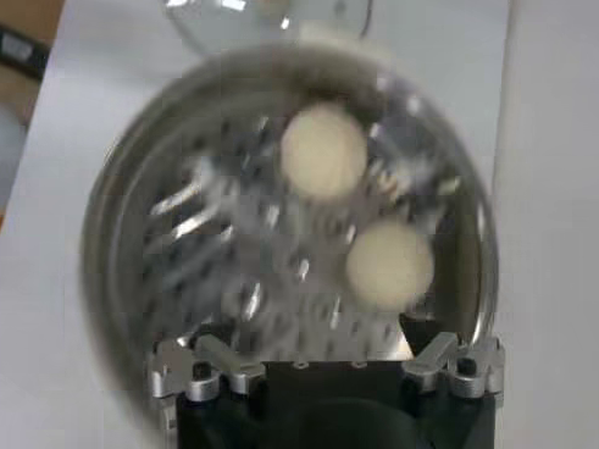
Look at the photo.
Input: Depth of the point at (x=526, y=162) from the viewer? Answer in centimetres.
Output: It's about 55.5 centimetres away.
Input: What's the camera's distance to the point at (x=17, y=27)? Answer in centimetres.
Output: 112.1 centimetres, roughly.
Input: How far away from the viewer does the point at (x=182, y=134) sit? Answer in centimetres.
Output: Around 32.2 centimetres.
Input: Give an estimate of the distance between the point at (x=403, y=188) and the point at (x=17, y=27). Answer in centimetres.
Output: They're about 126.9 centimetres apart.
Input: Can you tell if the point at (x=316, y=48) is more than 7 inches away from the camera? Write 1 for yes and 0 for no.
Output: 1
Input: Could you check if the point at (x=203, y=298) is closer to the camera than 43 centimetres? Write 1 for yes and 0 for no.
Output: 1
